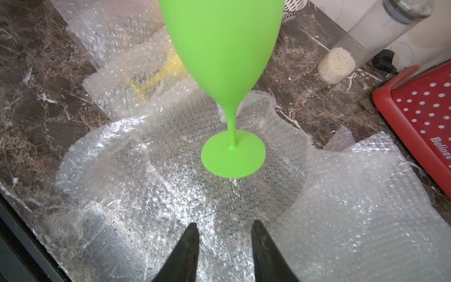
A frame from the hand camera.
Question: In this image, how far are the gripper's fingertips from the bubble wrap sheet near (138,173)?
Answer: The fingertips are 19.6 cm from the bubble wrap sheet near (138,173).

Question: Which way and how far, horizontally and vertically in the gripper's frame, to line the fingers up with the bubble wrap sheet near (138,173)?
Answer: Aligning the claw with the bubble wrap sheet near (138,173) in the gripper's frame takes 13.2 cm to the left and 6.2 cm down.

